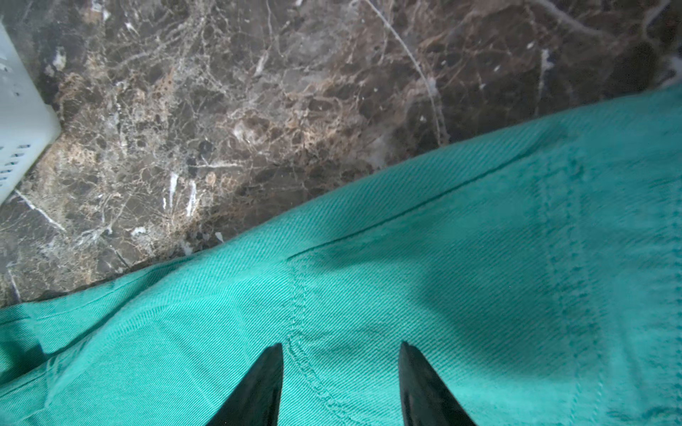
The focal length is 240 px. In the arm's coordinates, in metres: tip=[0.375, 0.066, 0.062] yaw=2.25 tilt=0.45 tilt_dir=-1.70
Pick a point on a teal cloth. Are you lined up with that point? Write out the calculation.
Teal cloth: pixel (501, 253)
Spot straight below the gripper: (360, 306)
Gap right in the image ≈ 0.063 m
Gap up in the image ≈ 0.034 m
Image right, in the arm's axes = (cos(yaw), sin(yaw)) = (cos(2.25), sin(2.25)) = (-0.628, 0.778)
Image up, in the arm's axes = (-sin(yaw), cos(yaw)) = (-0.778, -0.628)
Move = gap right · image right + gap up · image up = 0.063 · (-0.628, 0.778) + 0.034 · (-0.778, -0.628) = (-0.066, 0.028) m
Goal = tip + move = (0.375, 0.066) + (-0.066, 0.028) = (0.309, 0.094) m
Length of the move = √((-0.066)² + 0.028²) = 0.072 m
Lined up (within 0.02 m)? 0.072 ≥ 0.02, so no
